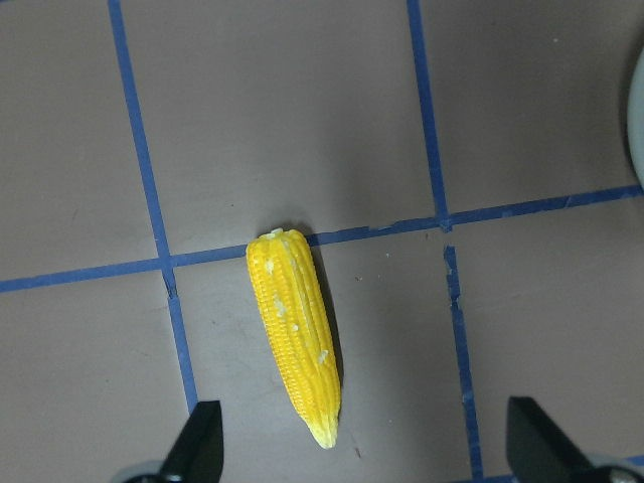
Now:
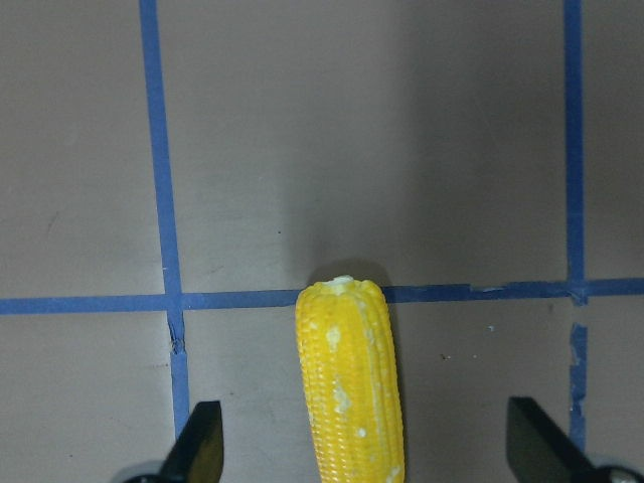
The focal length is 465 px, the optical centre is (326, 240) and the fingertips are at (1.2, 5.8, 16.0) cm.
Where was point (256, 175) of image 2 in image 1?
[211, 167]
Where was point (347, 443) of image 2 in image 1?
[288, 336]
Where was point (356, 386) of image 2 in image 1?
[288, 297]
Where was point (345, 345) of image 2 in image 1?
[277, 271]
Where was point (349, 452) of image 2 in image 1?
[290, 342]
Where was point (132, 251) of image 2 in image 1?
[132, 230]
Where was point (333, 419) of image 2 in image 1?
[277, 321]
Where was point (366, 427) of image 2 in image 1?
[299, 323]
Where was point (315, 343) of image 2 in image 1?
[258, 273]
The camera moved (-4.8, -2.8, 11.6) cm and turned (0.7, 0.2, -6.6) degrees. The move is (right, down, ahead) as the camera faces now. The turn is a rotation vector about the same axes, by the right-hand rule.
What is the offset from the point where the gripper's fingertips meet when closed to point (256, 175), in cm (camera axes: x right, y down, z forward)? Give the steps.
Match in image 1: (211, 167)
Lens distortion: small
Corrected for the turn = (211, 167) rotated by (-0.7, -0.2, 6.6) degrees = (218, 160)
Disparity in x = 218 - 256 = -38 px
Pixels from centre = 218 - 326 = -108 px
Depth = (focal length * move right - pixels from centre * move ahead) / disparity = (465 * (-4.8) - (-108) * 11.6) / (-38) = (-2232 - (-1252.8)) / (-38) = -979.2 / (-38) = 25.8 cm
Right of the camera = (x - centre x) * depth / focal length = (256 - 326) * 25.8 / 465 = -3.9 cm
Down from the camera = (y - centre y) * depth / focal length = (175 - 240) * 25.8 / 465 = -3.6 cm
From the fingertips = (right, down, depth) - fingertips = (-3.9, -3.6, 25.8) - (1.2, 5.8, 16.0) = (-5.1, -9.4, 9.8) cm
Would the fingertips close on that exact spot? no
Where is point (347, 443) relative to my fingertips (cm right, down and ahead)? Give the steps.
Match in image 1: (288, 336)
Lens distortion: small
Corrected for the turn = (288, 336) rotated by (-0.7, -0.2, 6.6) degrees = (275, 337)
Disparity in y = 337 - 443 = -106 px
Pixels from centre = 337 - 240 = 97 px
Depth = (focal length * move down - pixels from centre * move ahead) / disparity = (465 * (-2.8) - 97 * 11.6) / (-106) = (-1302 - 1125.2) / (-106) = -2427.2 / (-106) = 22.9 cm
Right of the camera = (x - centre x) * depth / focal length = (347 - 326) * 22.9 / 465 = 1.0 cm
Down from the camera = (y - centre y) * depth / focal length = (443 - 240) * 22.9 / 465 = 10.0 cm
From the fingertips = (right, down, depth) - fingertips = (1.0, 10.0, 22.9) - (1.2, 5.8, 16.0) = (-0.2, 4.2, 6.9) cm
Would the fingertips close on that exact spot? no
